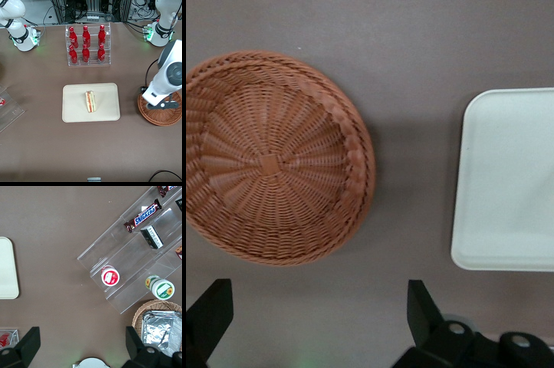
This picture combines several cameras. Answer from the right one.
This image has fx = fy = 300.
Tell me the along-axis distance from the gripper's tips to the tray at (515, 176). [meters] Approx. 0.253 meters
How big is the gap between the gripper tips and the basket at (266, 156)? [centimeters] Approx. 30.0 centimeters
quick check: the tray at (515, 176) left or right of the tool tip Right
